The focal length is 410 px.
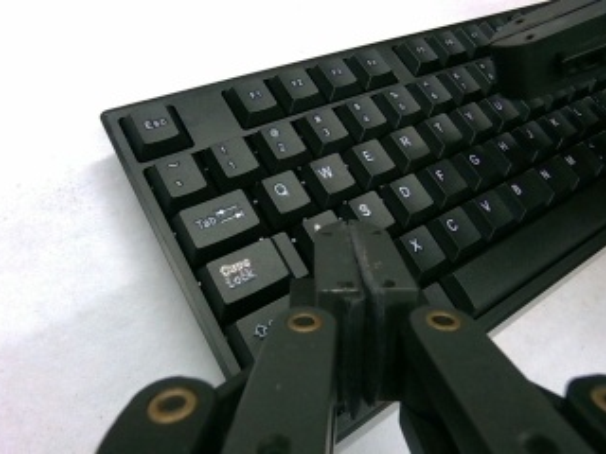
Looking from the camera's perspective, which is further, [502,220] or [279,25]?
[279,25]

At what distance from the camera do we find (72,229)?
0.14 m

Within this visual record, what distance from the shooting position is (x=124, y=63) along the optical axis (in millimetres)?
176

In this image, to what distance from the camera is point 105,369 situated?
12.2 centimetres

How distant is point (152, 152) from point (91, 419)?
0.08 meters

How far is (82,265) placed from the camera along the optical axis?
134mm

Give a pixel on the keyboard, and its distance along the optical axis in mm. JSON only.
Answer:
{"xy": [481, 178], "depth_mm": 160}

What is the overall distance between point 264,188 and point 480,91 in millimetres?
116

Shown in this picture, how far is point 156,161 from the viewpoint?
0.446 ft

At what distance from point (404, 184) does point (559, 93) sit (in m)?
0.11

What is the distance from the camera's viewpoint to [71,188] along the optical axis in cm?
14.6

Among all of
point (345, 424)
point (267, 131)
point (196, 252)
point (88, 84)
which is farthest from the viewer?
point (88, 84)

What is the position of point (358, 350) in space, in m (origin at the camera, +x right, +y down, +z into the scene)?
(0.010, 0.023, 0.076)

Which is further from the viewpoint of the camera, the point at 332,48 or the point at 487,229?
the point at 332,48

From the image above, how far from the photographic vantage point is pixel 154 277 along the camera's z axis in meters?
0.14

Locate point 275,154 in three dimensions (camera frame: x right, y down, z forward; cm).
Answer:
(-0.9, -2.5, 14.3)

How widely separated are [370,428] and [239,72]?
0.15 meters

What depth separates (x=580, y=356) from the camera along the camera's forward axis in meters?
0.16
